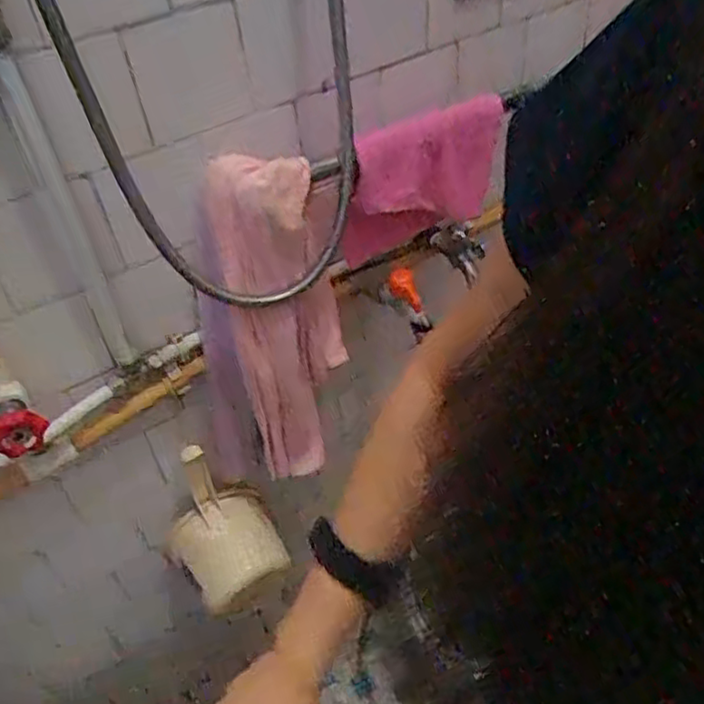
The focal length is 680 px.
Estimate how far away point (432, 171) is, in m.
0.714
